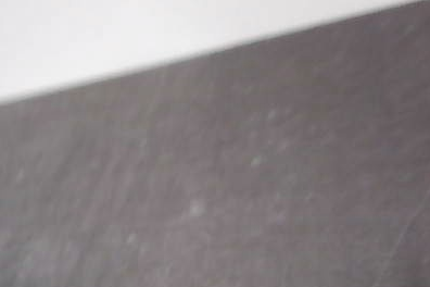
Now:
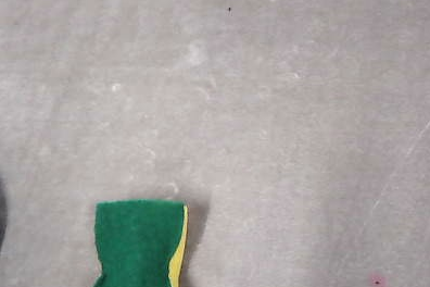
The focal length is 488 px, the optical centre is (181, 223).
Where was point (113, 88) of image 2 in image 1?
[129, 239]
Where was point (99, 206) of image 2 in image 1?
out of view
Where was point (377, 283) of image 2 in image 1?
out of view
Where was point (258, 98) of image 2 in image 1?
[252, 236]
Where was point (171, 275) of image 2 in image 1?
out of view
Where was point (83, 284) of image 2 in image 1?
out of view
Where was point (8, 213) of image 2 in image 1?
out of view
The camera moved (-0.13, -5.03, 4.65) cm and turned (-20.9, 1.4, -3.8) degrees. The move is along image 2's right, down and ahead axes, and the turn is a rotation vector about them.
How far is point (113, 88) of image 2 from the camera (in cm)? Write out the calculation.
Match in image 1: (129, 239)
Lens distortion: small
With the camera's turn undone = (129, 239) rotated by (20.9, -1.4, 3.8) degrees = (119, 50)
Parallax in y = 50 - 88 = -38 px
Pixels from centre = 50 - 223 = -173 px
Depth = (focal length * move down - pixels from centre * move ahead) / parallax = (488 * (-5.03) - (-173) * 4.65) / (-38) = (-2454.64 - (-804.45)) / (-38) = -1650.19 / (-38) = 43.4 cm
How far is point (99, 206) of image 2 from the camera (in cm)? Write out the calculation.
Match in image 1: out of view, so can't triangulate
Estimated depth: about 34.7 cm
